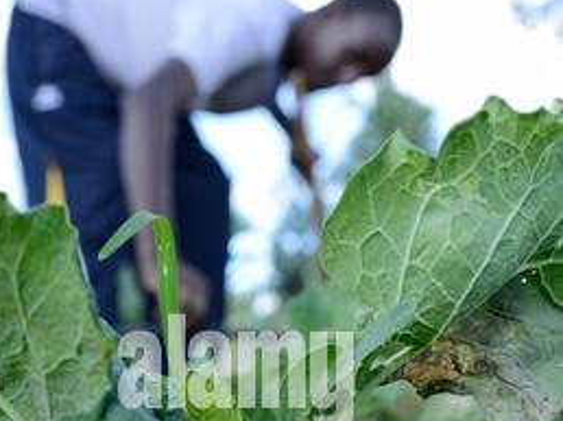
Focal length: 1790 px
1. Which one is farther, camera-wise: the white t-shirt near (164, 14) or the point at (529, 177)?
The white t-shirt near (164, 14).
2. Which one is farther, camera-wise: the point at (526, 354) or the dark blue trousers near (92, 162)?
The dark blue trousers near (92, 162).
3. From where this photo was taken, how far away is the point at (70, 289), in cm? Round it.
164 cm.
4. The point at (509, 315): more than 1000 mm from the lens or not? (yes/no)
Yes.
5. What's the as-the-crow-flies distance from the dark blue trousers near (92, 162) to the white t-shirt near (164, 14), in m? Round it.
0.38 m.
